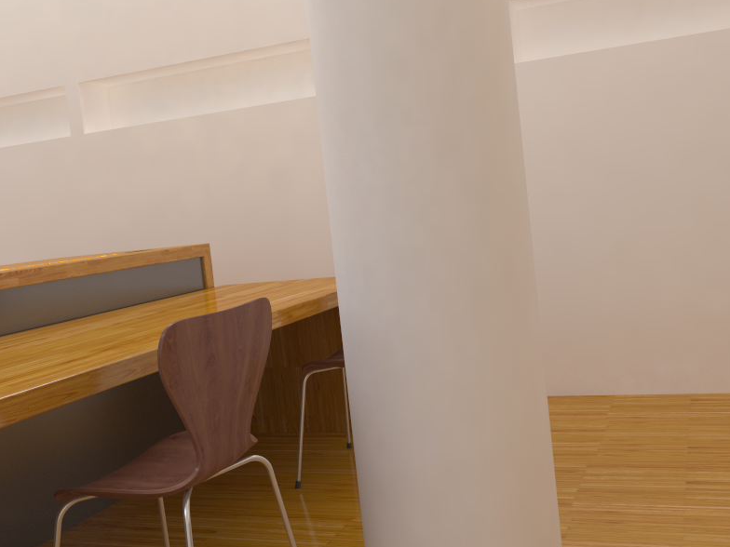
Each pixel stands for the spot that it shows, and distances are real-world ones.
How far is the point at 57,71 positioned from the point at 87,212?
738 millimetres

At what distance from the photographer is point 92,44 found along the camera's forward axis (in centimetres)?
412

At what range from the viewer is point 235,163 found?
388cm

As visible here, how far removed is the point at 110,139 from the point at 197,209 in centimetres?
61

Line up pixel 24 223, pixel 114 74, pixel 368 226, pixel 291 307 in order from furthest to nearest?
pixel 24 223
pixel 114 74
pixel 291 307
pixel 368 226

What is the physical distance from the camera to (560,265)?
336cm

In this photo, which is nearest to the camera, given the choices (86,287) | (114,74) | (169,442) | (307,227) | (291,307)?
(169,442)

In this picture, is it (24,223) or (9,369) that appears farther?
(24,223)

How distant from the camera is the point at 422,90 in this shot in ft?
5.09

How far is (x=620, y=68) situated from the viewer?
318cm

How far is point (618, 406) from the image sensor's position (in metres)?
3.15

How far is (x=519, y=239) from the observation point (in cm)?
165

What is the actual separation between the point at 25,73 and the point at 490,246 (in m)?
3.50

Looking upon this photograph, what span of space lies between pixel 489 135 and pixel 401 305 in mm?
373

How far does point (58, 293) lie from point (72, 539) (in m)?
0.73

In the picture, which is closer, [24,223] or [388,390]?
[388,390]

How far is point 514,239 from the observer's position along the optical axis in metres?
1.64

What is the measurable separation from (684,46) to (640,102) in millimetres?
262

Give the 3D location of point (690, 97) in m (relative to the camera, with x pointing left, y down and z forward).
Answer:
(-1.24, -0.67, 3.10)

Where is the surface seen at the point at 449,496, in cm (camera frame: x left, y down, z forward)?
(-16, 43, 161)

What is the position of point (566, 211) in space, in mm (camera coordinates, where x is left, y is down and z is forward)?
(-818, -251, 3324)

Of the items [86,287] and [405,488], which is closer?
[405,488]

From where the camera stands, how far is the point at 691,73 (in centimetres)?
309
